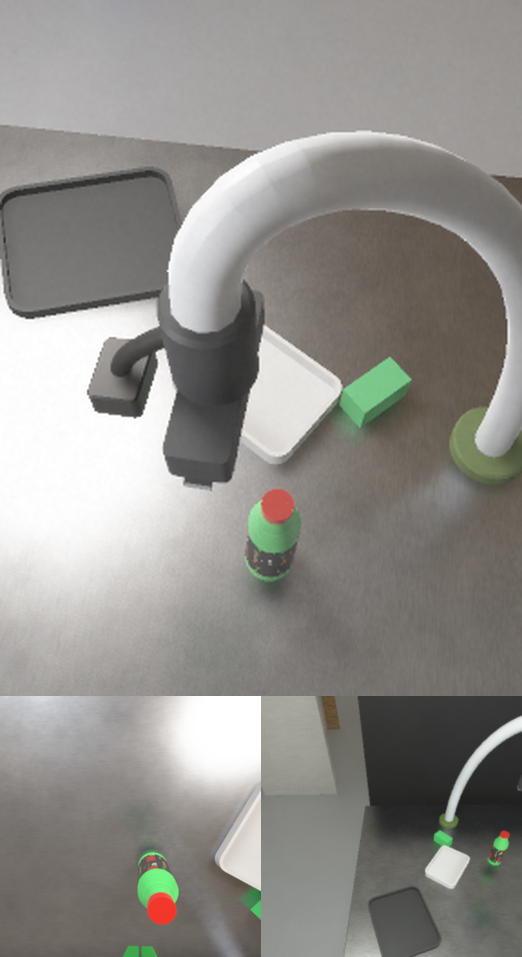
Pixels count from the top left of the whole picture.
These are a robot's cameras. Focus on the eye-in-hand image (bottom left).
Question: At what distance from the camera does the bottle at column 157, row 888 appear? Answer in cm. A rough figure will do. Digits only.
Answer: 26

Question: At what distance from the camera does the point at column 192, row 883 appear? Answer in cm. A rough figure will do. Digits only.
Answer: 40

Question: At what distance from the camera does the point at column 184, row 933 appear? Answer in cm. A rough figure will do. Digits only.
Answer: 41

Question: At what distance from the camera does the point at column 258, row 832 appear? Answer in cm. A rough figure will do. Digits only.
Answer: 38

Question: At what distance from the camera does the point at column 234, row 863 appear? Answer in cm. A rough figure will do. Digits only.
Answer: 39

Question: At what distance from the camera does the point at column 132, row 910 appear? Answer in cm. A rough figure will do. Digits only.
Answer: 41

